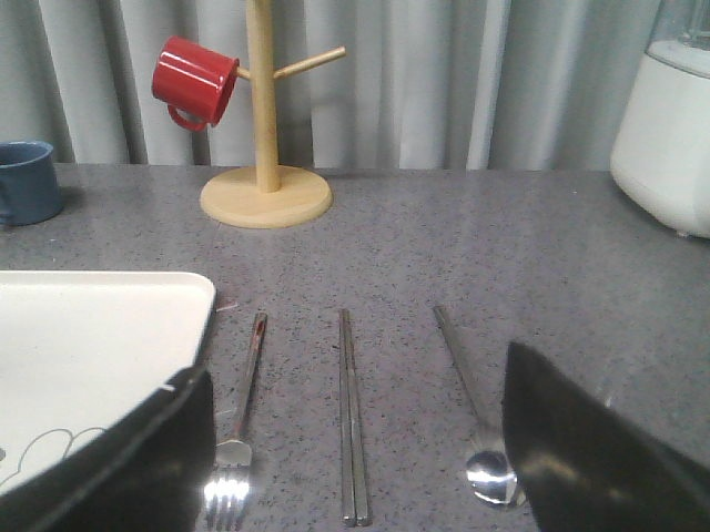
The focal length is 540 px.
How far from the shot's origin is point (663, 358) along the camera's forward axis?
41.6 cm

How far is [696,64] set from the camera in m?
0.508

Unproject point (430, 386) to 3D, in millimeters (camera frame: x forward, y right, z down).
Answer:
(383, 56, 93)

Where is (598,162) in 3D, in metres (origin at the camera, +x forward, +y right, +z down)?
(0.729, 0.327, -0.120)

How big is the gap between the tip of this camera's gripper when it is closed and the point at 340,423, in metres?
0.248

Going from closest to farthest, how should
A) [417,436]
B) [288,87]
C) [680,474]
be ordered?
[680,474]
[417,436]
[288,87]

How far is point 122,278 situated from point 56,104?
1.156 ft

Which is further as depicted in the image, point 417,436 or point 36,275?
point 36,275

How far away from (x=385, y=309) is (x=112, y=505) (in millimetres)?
389

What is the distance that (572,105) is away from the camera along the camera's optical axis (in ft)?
2.267

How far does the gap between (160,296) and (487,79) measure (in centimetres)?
44.9

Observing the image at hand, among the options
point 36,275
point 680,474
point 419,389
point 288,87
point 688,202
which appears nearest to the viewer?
point 680,474

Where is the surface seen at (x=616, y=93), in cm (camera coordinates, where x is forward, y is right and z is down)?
(68.0, 32.7, -19.7)

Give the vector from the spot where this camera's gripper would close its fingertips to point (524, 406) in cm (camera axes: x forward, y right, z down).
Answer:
(-1.1, 3.0, -0.3)

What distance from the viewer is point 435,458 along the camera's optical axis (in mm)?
332

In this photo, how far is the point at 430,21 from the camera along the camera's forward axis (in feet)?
2.040

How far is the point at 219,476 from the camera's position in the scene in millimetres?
316

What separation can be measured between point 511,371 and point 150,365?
13.16 inches

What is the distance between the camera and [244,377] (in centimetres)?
38.3

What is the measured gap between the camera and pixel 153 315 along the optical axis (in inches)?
17.26

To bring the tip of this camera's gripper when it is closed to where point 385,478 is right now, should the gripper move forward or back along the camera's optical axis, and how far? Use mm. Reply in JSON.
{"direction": "forward", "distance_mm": 203}

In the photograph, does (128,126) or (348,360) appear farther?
(128,126)

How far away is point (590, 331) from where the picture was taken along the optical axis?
0.441m

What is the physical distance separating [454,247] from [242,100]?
326 mm

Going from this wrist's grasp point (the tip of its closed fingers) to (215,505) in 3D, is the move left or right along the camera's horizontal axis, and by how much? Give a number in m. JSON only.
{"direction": "left", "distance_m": 0.077}

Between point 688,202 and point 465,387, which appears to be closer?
point 465,387

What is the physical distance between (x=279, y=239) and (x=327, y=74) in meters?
0.235
